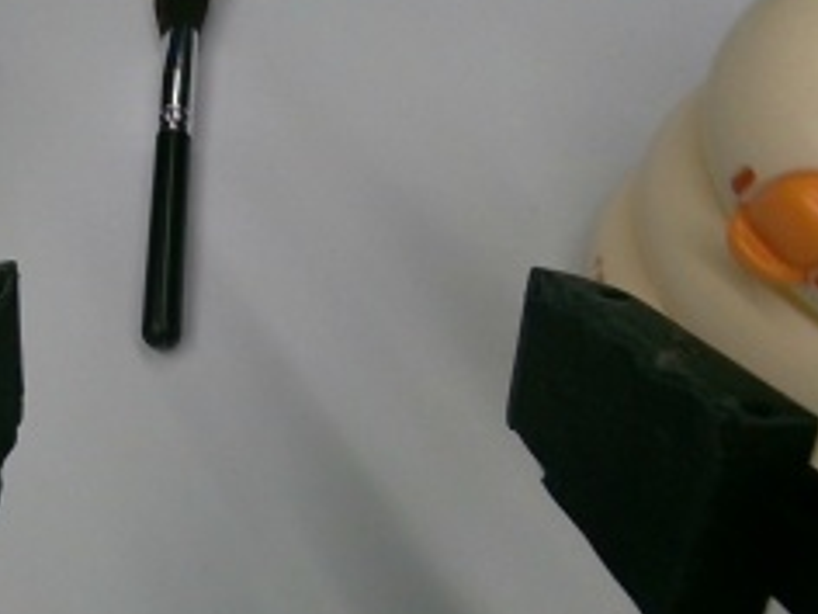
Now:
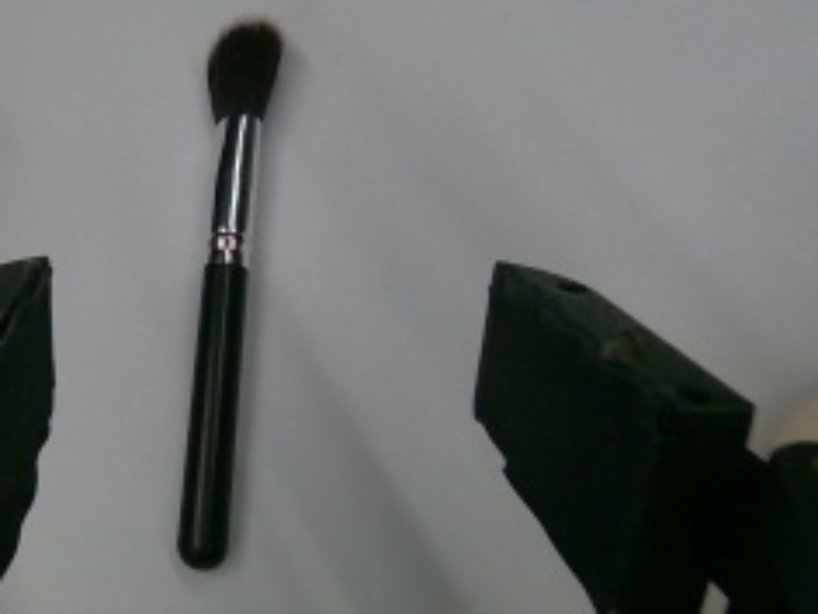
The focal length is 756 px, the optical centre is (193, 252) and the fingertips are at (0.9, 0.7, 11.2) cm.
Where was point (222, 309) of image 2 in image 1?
[169, 162]
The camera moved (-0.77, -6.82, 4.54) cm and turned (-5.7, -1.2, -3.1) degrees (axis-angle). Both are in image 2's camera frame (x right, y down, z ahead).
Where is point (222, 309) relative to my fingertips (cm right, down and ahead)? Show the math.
Same point in image 1: (169, 162)
Lens distortion: small
Without the rotation = (169, 162) rotated by (5.7, 1.2, 3.1) degrees = (192, 84)
Disparity in y = 84 − 309 = -225 px
Pixels from centre = 84 − 252 = -168 px
Depth = (focal length × move down − pixels from centre × move ahead) / disparity = (756 × (-6.82) − (-168) × 4.54) / (-225) = (-5155.92 − (-762.72)) / (-225) = -4393.2 / (-225) = 19.5 cm
Right of the camera = (x − centre x) × depth / focal length = (222 − 193) × 19.5 / 756 = 0.7 cm
Down from the camera = (y − centre y) × depth / focal length = (309 − 252) × 19.5 / 756 = 1.5 cm
Offset = (right, down, depth) − fingertips = (0.7, 1.5, 19.5) − (0.9, 0.7, 11.2) = (-0.2, 0.8, 8.3) cm
Would closing now pinch that exact spot? no
